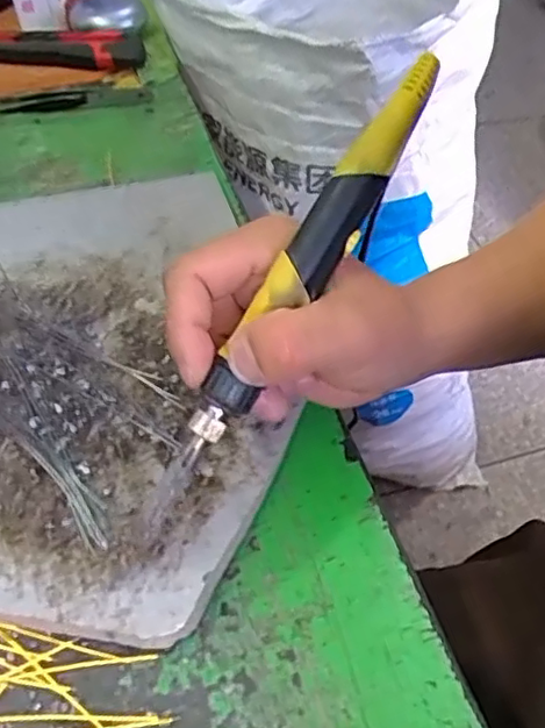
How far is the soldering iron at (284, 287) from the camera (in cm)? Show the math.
Edge pixels: (438, 69), (145, 523)
Actual span across the line of sight ≈ 18.9 cm
Span in pixels = √((438 - 145)² + (523 - 69)²) = 540 px
Focal length ≈ 710 px
Depth = focal length · actual span / span in pixels = 710 · 18.9 / 540 = 24.8 cm
